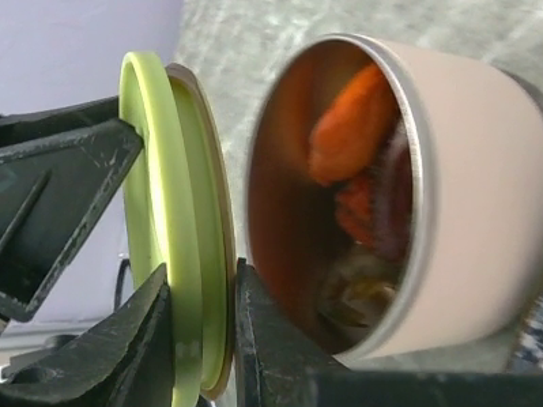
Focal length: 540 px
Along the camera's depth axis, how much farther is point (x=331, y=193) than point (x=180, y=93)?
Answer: I'd say 11.7 centimetres.
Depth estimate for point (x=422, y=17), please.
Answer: I'd say 24.0 centimetres.
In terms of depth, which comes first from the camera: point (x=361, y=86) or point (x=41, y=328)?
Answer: The closer one is point (x=361, y=86).
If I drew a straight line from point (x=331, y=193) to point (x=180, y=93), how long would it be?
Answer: About 13.0 centimetres.
